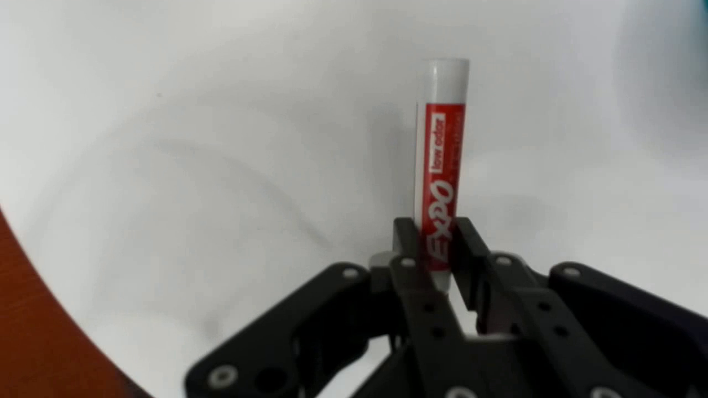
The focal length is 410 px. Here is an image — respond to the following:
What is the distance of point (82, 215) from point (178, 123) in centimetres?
8.4

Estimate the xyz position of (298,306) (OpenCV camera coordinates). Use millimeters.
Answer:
(-15, 28, 105)

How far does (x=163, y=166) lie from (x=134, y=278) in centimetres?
7.9

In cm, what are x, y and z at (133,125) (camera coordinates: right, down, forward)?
(-12.3, -4.1, 22.3)

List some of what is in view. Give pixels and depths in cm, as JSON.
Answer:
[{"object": "marker", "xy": [443, 144], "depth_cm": 14.4}]

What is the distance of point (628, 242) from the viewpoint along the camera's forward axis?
25.9 centimetres

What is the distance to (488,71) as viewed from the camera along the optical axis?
0.221 meters

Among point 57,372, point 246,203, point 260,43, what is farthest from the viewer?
point 57,372

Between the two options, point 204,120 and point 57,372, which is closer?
point 204,120

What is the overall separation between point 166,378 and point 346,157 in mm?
201

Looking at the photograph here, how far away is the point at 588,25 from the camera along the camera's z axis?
216 mm

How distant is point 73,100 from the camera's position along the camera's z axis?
0.217 meters

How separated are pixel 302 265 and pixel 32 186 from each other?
0.528 feet

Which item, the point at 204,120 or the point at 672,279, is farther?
the point at 672,279

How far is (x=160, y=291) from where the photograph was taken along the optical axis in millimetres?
260

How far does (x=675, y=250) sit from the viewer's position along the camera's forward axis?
261 millimetres

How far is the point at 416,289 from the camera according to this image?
108mm

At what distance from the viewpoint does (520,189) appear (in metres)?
0.245
